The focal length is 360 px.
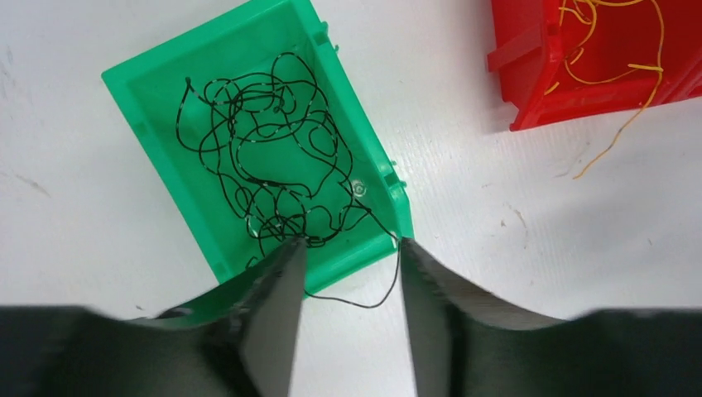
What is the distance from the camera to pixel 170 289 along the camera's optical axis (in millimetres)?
284

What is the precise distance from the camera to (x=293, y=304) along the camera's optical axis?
0.395ft

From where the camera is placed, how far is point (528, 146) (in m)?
0.303

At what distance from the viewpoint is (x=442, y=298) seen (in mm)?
84

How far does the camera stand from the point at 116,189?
27.2cm

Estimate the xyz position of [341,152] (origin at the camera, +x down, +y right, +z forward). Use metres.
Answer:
(-0.039, -0.011, 0.282)

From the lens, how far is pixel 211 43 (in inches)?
7.76

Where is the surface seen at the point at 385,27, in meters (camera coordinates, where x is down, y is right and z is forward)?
(-0.138, 0.023, 0.281)

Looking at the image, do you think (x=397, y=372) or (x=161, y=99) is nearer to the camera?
(x=161, y=99)

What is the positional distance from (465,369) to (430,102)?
257 millimetres

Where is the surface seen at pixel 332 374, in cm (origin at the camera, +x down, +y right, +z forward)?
(14.6, -2.0, 30.5)

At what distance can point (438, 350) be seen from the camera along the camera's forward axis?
0.268 feet

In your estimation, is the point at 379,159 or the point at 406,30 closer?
the point at 379,159

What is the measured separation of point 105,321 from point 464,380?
5.5cm

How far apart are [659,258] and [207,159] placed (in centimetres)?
40.4

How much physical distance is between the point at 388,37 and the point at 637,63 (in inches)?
7.60

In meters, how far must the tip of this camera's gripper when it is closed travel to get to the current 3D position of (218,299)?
0.074

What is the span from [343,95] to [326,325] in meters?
0.190

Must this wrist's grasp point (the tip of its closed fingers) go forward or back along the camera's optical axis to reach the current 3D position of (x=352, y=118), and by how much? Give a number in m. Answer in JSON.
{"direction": "forward", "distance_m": 0.058}

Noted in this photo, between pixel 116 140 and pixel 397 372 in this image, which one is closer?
pixel 116 140

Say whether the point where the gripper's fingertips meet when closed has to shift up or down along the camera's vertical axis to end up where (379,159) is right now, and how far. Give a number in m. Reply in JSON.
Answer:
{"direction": "up", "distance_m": 0.044}

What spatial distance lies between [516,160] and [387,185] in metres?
0.150

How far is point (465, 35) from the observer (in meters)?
0.288

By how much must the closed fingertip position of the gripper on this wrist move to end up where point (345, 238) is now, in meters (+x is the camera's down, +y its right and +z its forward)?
(0.009, -0.006, 0.129)

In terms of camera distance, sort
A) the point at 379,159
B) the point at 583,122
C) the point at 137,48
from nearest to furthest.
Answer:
1. the point at 379,159
2. the point at 137,48
3. the point at 583,122

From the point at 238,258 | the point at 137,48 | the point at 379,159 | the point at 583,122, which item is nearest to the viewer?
the point at 379,159

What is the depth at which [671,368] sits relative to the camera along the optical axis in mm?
30
